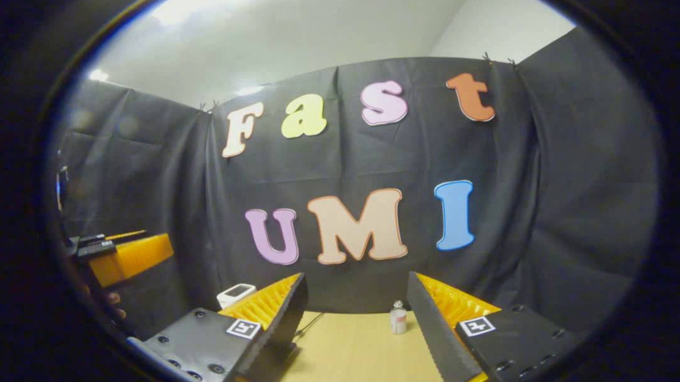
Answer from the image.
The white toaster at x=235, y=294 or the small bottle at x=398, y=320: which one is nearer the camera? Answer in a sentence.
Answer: Of the white toaster at x=235, y=294 and the small bottle at x=398, y=320, the lower depth value goes to the small bottle.
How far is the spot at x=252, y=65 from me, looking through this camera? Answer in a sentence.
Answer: From the viewpoint of this photo, the spot at x=252, y=65 is 157.1 centimeters away.
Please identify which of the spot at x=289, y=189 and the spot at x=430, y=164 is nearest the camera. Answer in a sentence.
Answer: Of the spot at x=289, y=189 and the spot at x=430, y=164, the camera is closer to the spot at x=430, y=164.
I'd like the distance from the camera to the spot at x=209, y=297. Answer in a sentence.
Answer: In this image, the depth of the spot at x=209, y=297 is roughly 76.5 centimeters.
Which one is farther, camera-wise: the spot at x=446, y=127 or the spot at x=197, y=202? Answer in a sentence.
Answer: Comparing the spot at x=446, y=127 with the spot at x=197, y=202, the object at greater depth is the spot at x=197, y=202.
